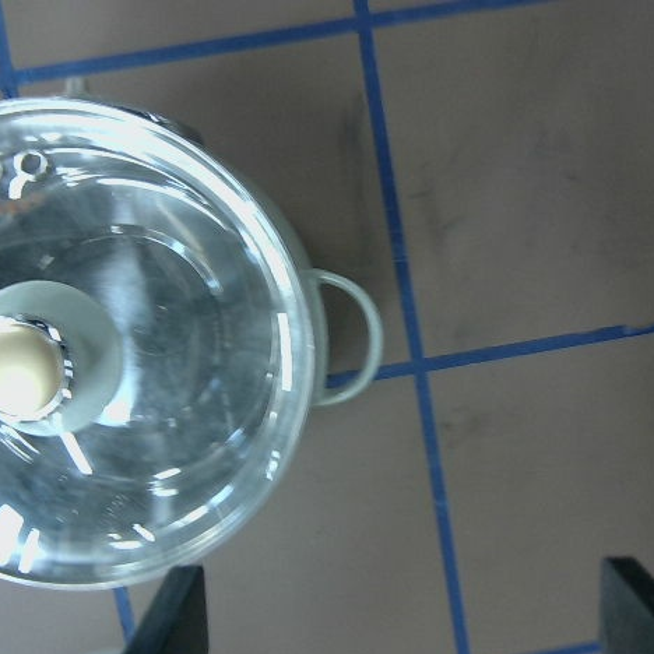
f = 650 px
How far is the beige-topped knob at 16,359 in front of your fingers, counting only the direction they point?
4.4 in
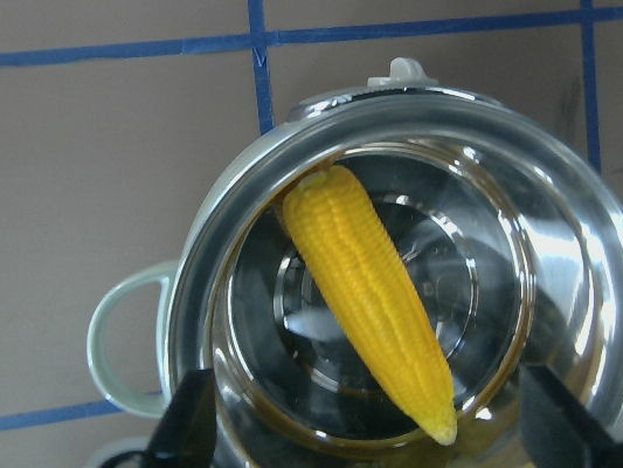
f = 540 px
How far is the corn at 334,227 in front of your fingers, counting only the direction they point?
4.8 in
